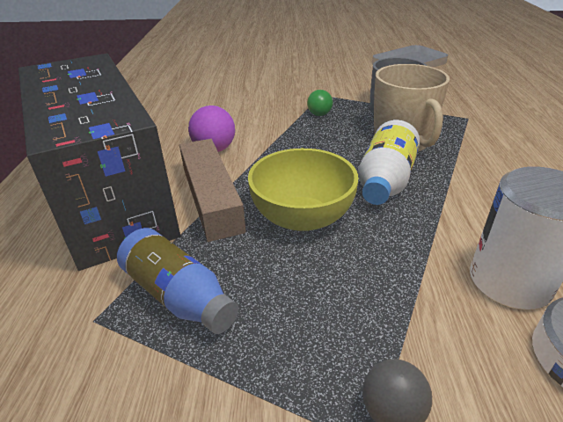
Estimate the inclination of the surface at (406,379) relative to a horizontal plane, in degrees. approximately 9 deg
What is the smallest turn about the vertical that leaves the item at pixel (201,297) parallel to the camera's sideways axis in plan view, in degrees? approximately 42 deg
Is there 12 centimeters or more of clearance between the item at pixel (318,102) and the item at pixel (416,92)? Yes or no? no
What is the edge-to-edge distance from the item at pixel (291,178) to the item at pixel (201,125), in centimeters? approximately 11 centimeters
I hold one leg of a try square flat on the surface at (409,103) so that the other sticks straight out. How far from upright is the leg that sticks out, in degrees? approximately 87 deg
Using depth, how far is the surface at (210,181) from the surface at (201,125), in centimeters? approximately 13 centimeters
